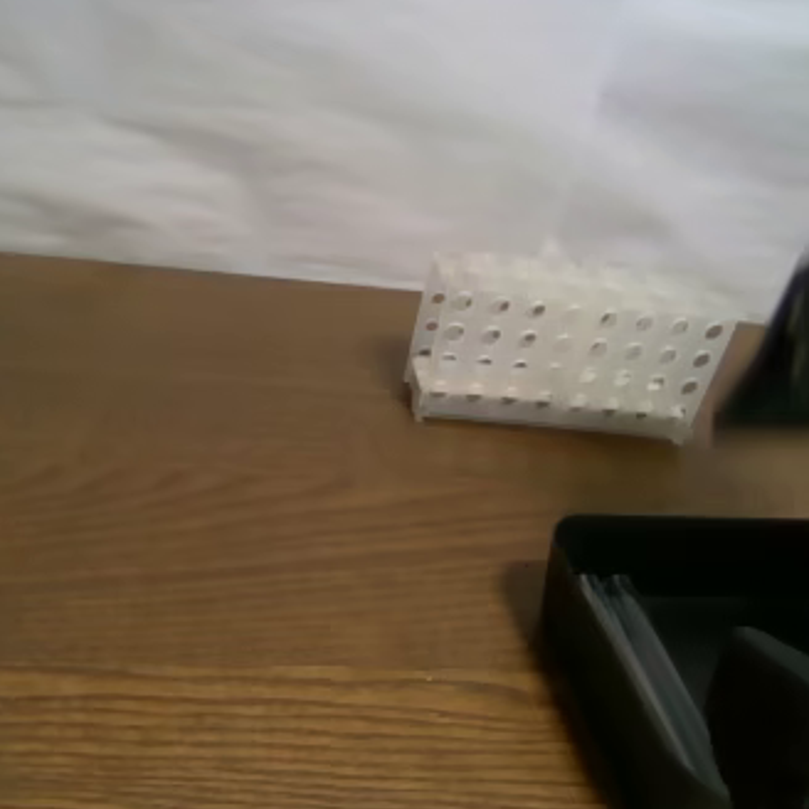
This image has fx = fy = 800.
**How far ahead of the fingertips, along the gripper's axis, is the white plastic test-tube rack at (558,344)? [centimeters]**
About 38.4 centimeters.

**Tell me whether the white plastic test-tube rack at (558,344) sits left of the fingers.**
No.

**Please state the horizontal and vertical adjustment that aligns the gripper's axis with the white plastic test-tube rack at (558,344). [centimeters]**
12.5 centimeters right; 12.3 centimeters down.

